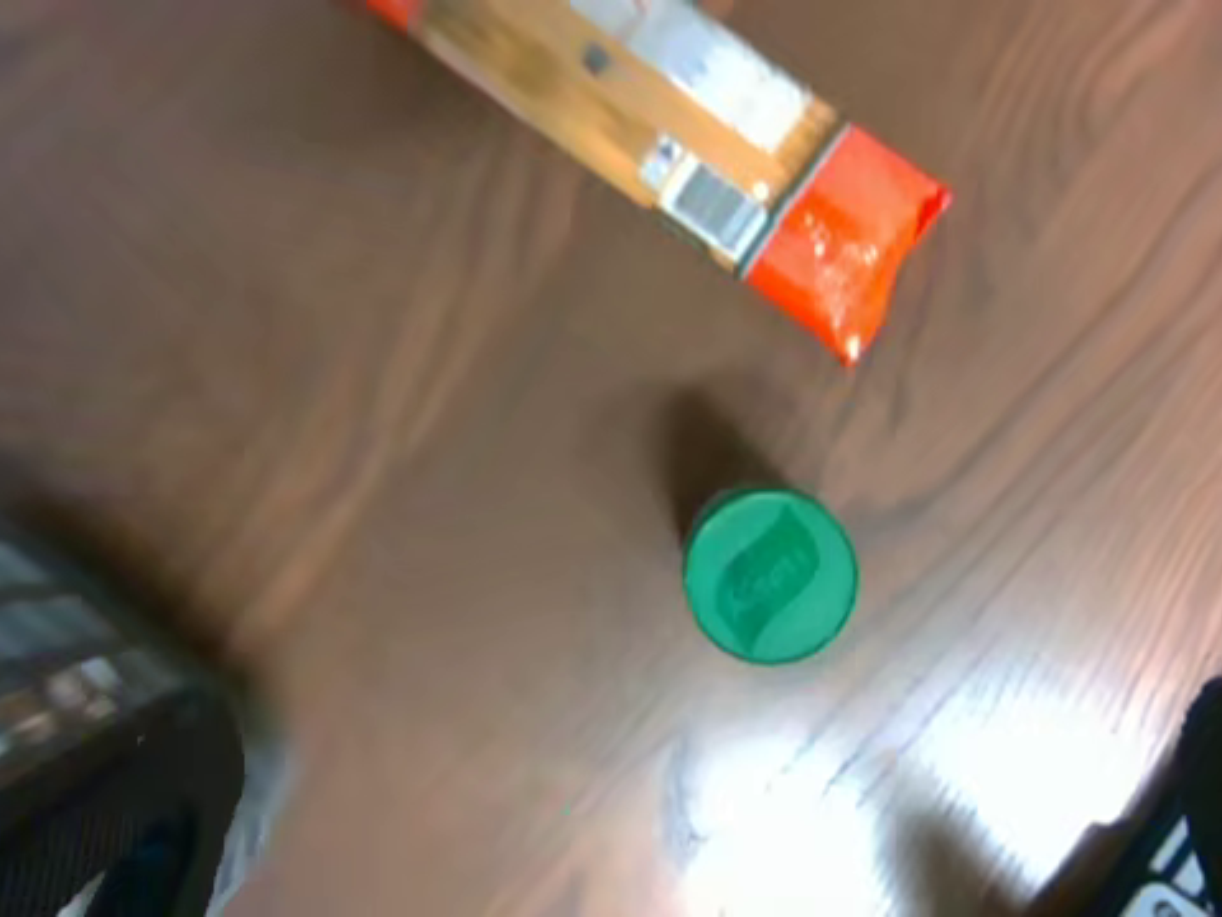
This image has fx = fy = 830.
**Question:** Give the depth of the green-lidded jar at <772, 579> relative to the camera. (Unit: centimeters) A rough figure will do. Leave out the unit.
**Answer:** 31

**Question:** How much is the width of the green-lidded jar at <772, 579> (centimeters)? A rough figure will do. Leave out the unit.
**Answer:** 6

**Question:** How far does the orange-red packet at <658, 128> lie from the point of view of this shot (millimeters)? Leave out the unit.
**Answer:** 360

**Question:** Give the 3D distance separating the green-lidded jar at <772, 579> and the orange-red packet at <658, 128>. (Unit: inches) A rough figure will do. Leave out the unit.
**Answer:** 8

